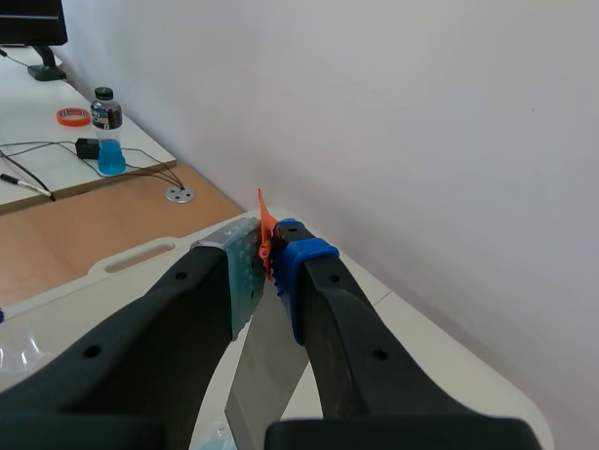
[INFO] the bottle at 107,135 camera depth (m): 0.962
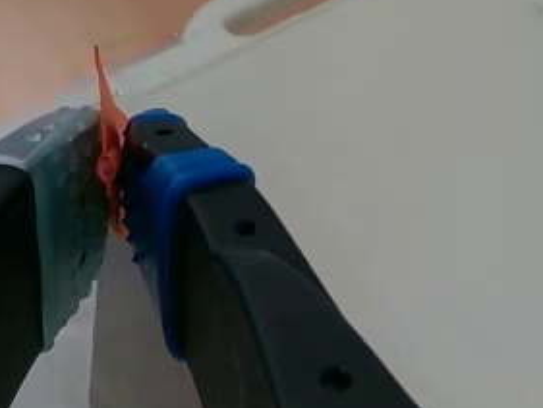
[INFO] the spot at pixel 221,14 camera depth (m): 0.357
